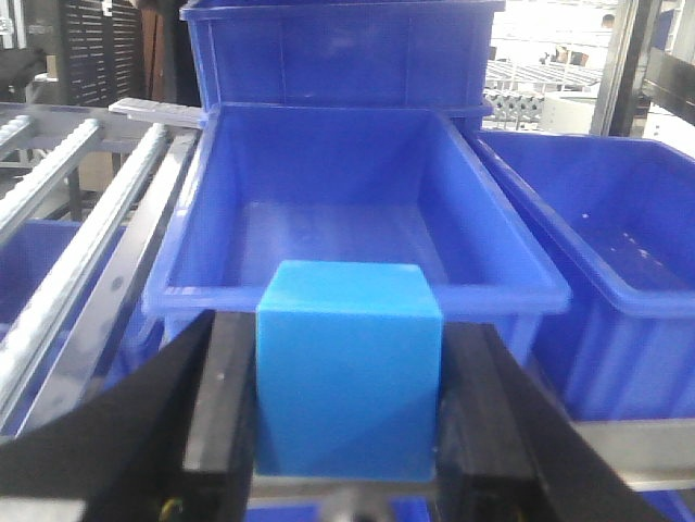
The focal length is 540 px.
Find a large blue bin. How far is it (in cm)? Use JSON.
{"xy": [370, 185], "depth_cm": 88.1}
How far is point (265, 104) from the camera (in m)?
0.816
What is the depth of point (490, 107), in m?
0.827
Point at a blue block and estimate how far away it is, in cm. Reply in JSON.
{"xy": [351, 331], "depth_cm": 9.8}
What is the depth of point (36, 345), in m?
0.546
